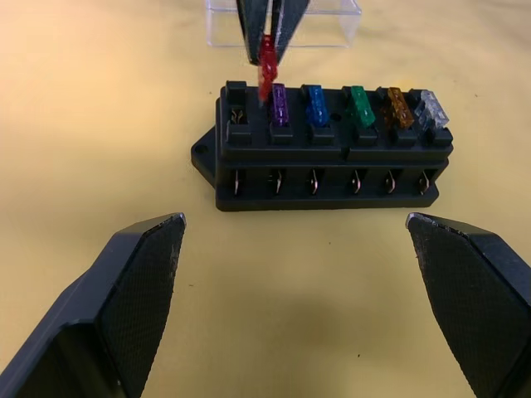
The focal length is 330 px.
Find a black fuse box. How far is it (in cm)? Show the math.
Pixel: (336, 165)
Edge pixels: (192, 146), (452, 146)
Apparent size = 452 - 192 = 260 px
Physical size ≈ 11.3 cm
Distance from the camera = focal length × physical size / apparent size = 330 × 11.3 / 260 = 14.3 cm
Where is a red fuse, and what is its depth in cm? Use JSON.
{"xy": [268, 54], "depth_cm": 11.6}
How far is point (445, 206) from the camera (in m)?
0.156
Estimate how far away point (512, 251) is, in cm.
7.0
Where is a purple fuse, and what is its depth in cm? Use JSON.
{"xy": [279, 105], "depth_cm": 13.0}
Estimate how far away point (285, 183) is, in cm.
14.2
